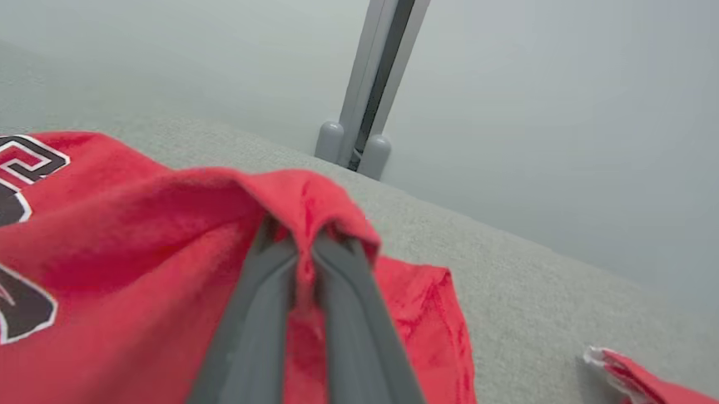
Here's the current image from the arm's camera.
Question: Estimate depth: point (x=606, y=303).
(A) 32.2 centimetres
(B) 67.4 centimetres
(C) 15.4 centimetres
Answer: (A) 32.2 centimetres

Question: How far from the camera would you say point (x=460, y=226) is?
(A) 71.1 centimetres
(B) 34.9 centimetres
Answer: (B) 34.9 centimetres

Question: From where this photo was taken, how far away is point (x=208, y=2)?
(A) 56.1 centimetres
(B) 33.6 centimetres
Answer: (A) 56.1 centimetres

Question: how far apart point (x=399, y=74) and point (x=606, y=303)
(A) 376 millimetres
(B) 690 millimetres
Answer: (A) 376 millimetres

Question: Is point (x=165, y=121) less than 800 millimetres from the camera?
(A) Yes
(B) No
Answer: (A) Yes

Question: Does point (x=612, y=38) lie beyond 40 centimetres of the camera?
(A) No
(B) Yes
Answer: (B) Yes

